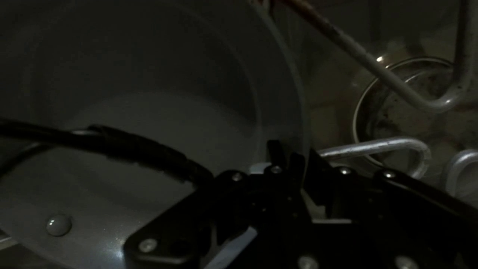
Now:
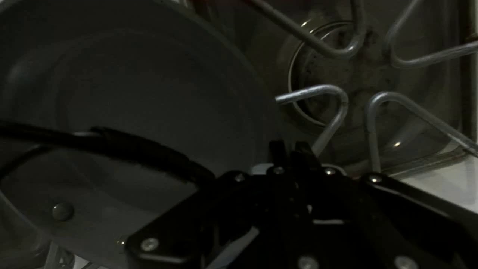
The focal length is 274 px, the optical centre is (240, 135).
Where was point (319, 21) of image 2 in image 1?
[401, 55]
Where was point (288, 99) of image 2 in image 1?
[363, 151]
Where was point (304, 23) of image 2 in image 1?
[380, 56]
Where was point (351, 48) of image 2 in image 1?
[447, 101]
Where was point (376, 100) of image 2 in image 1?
[463, 160]
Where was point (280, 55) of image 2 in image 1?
[349, 89]
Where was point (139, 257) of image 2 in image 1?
on the gripper
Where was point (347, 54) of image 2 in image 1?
[441, 109]
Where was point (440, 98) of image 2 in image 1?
out of view
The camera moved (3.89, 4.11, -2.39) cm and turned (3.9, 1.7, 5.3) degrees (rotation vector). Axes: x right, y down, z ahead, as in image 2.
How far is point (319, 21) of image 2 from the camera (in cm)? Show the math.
Match in image 1: (401, 55)
Lens distortion: small
With the camera's turn undone = (401, 55) rotated by (-3.9, -1.7, -5.3) degrees = (380, 62)
Shift in x = 380 - 319 = 61 px
Pixels from centre = 380 - 240 = 140 px
Depth = (focal length × move right - pixels from centre × move ahead) / shift = (274 × 3.89 - 140 × (-2.39)) / 61 = (1065.86 - (-334.6)) / 61 = 1400.46 / 61 = 23.0 cm
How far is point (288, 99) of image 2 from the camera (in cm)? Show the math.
Match in image 1: (363, 151)
Lens distortion: small
With the camera's turn undone = (363, 151) rotated by (-3.9, -1.7, -5.3) degrees = (356, 158)
Shift in x = 356 - 288 = 68 px
Pixels from centre = 356 - 240 = 116 px
Depth = (focal length × move right - pixels from centre × move ahead) / shift = (274 × 3.89 - 116 × (-2.39)) / 68 = (1065.86 - (-277.24)) / 68 = 1343.1 / 68 = 19.8 cm
